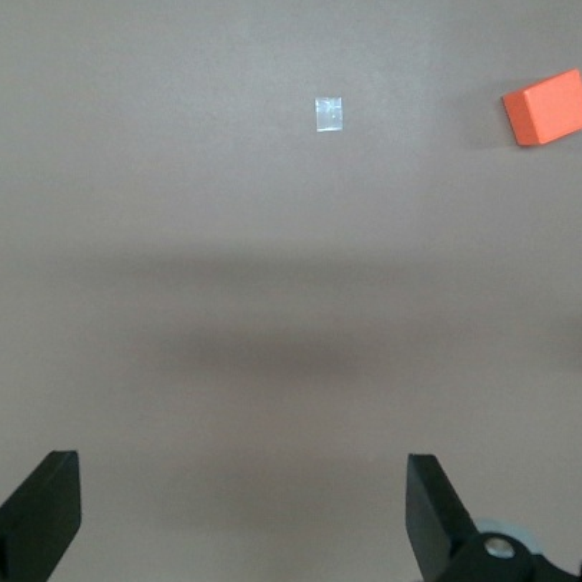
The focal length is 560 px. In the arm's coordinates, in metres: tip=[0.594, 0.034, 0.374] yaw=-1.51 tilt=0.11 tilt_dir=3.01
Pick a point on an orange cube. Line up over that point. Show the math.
Orange cube: at (551, 109)
Where the gripper would land: (277, 244)
Gap right in the image ≈ 0.234 m
Gap up in the image ≈ 0.120 m
Image right, in the arm's axes = (cos(yaw), sin(yaw)) = (cos(-1.51), sin(-1.51)) = (0.061, -0.998)
Image up, in the arm's axes = (-sin(yaw), cos(yaw)) = (0.998, 0.061)
Move = gap right × image right + gap up × image up = 0.234 × (0.061, -0.998) + 0.120 × (0.998, 0.061) = (0.134, -0.226) m
Target = tip + move = (0.594, 0.034) + (0.134, -0.226) = (0.728, -0.192) m
Length of the move = √(0.134² + (-0.226)²) = 0.263 m
Lined up to begin with (within 0.02 m)? 0.263 ≥ 0.02, so no
